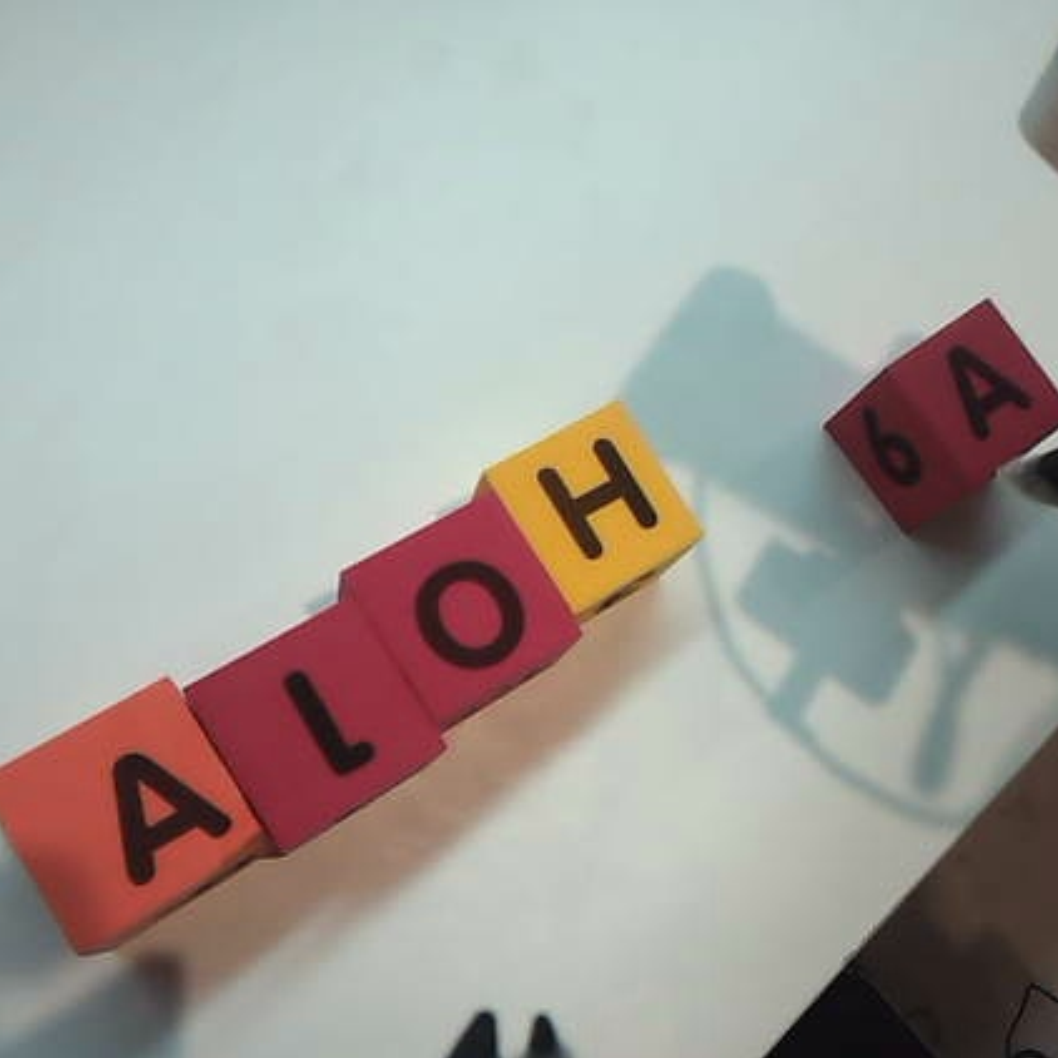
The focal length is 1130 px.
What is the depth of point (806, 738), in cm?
39.2
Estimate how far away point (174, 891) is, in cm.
28.4
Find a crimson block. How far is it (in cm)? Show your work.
Location: (317, 725)
Opposite edges: (231, 773), (400, 670)
Apparent span = sqrt((400 - 231)^2 + (773 - 670)^2) = 198 px
Physical span: about 5.0 cm
Distance = focal length * physical span / apparent span = 1130 * 5.0 / 198 = 28.5 cm
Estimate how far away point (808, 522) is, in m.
0.412
